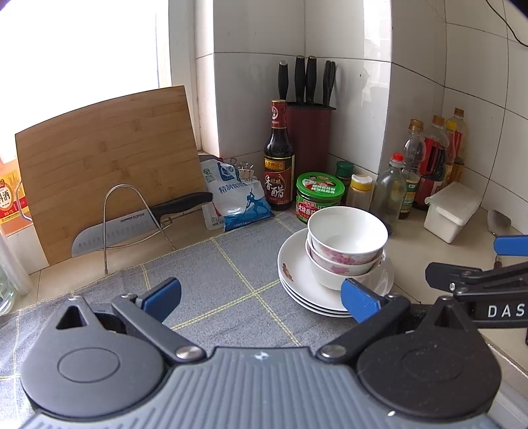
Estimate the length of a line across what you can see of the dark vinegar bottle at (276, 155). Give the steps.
True span ≈ 6.3 cm
Opposite edges: (264, 155), (294, 155)
Apparent span = 294 − 264 = 30 px
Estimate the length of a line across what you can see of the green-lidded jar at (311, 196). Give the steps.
True span ≈ 9.1 cm
Opposite edges: (296, 196), (340, 198)
Apparent span = √((340 − 296)² + (198 − 196)²) = 44 px
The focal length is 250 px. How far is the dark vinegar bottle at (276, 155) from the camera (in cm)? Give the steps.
Depth = focal length × true span / apparent span = 250 × 6.3 / 30 = 52.5 cm
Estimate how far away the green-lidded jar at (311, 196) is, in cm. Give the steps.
Depth = focal length × true span / apparent span = 250 × 9.1 / 44 = 51.7 cm
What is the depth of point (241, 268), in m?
0.41
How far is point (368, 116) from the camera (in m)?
0.45
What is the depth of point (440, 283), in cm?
13.0
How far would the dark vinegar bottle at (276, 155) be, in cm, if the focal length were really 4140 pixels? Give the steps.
Depth = focal length × true span / apparent span = 4140 × 6.3 / 30 = 869.4 cm
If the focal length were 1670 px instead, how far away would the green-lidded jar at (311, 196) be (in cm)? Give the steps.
Depth = focal length × true span / apparent span = 1670 × 9.1 / 44 = 345.4 cm
